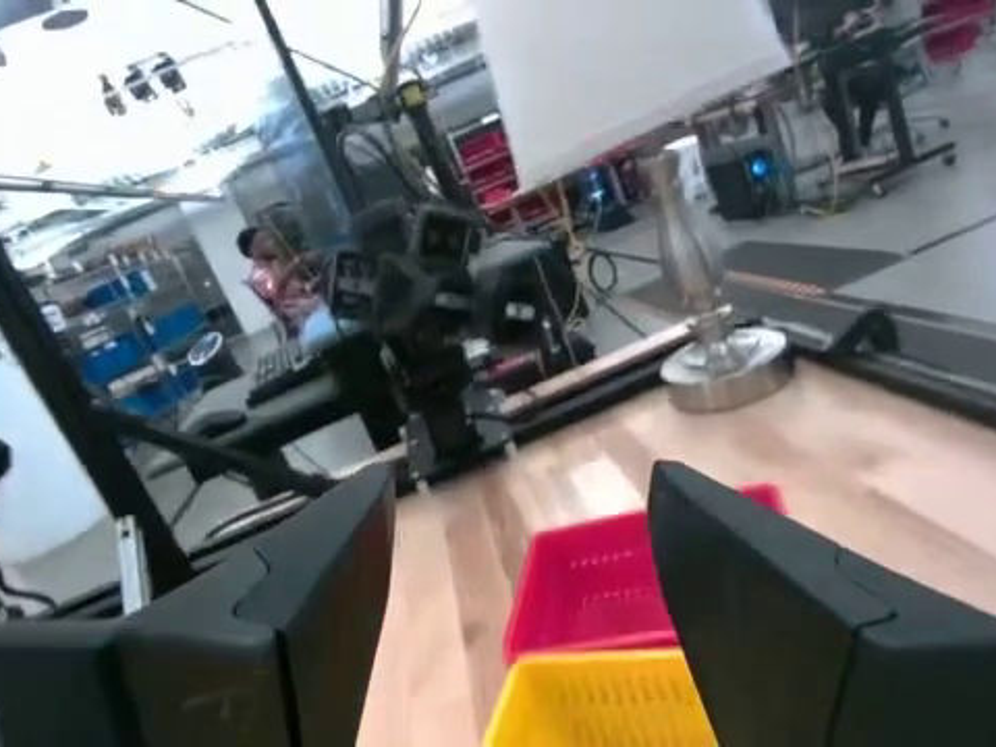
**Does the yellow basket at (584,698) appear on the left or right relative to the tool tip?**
Right

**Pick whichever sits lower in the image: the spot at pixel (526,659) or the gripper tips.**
The spot at pixel (526,659)

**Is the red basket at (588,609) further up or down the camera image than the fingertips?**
Down

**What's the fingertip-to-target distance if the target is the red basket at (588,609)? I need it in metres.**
0.376 m

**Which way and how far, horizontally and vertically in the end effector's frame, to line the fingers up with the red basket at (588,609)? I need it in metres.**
Right by 0.080 m; down by 0.247 m

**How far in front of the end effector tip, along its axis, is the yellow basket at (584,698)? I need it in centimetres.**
15.8 cm

